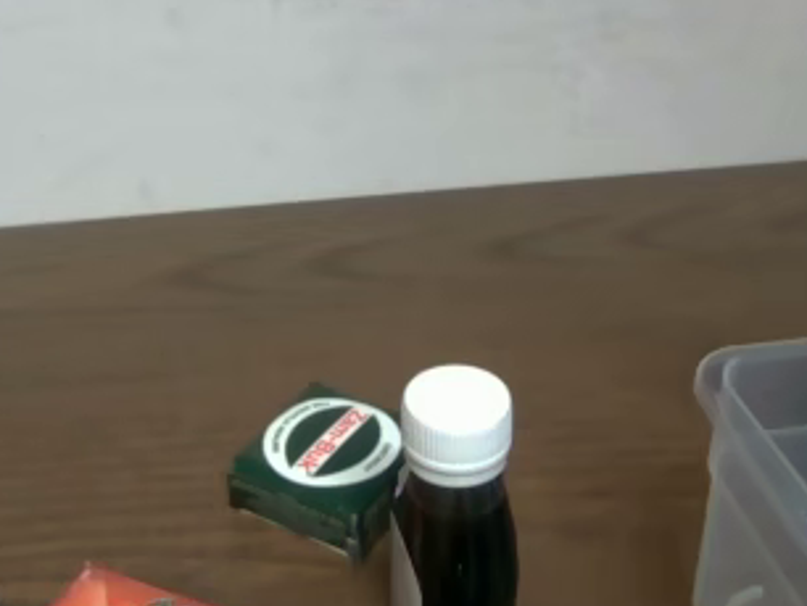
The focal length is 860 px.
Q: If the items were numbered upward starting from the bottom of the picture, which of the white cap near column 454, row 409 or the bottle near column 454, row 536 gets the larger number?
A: The white cap.
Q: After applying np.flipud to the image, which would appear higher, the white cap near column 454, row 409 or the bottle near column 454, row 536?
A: The bottle.
